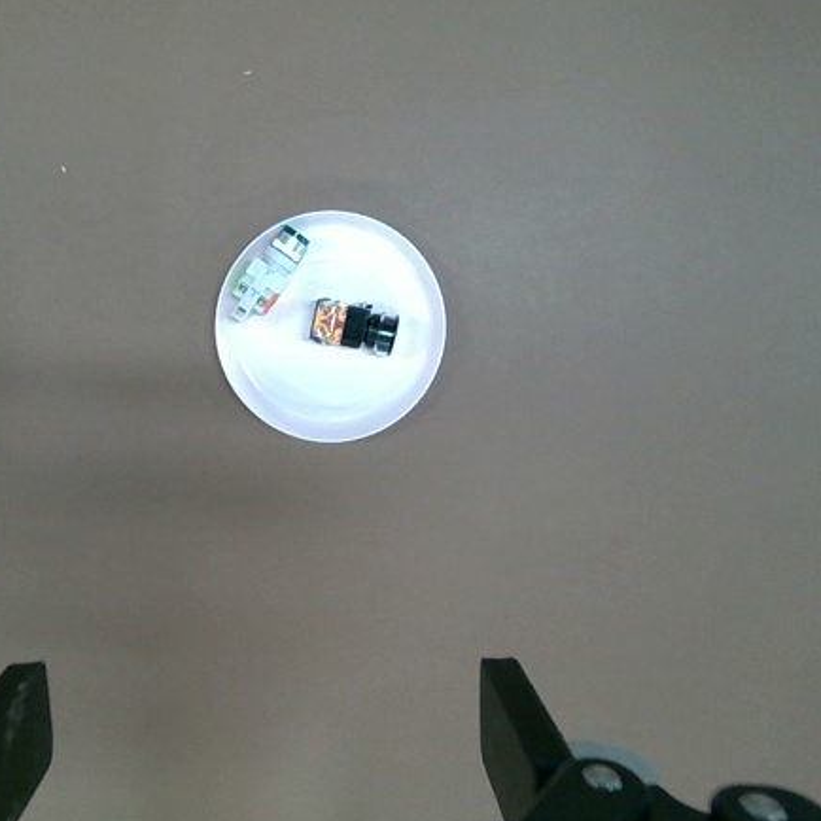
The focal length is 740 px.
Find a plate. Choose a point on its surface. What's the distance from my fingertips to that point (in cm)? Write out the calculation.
Where the fingertips would meet: at (264, 674), depth ≈ 16.4 cm
Plate: at (322, 394), depth ≈ 60.9 cm
Forward = object depth - fingertip depth = 60.9 - 16.4 = 44.5 cm
Right of the fingertips ≈ 1.9 cm
Down from the fingertips ≈ -7.1 cm
Total distance = sqrt(forward^2 + right^2 + down^2) = sqrt(44.5^2 + 1.9^2 + (-7.1)^2) = 45.1 cm
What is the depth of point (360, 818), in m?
0.667
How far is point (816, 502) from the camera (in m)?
0.609
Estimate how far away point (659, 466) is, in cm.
60.9
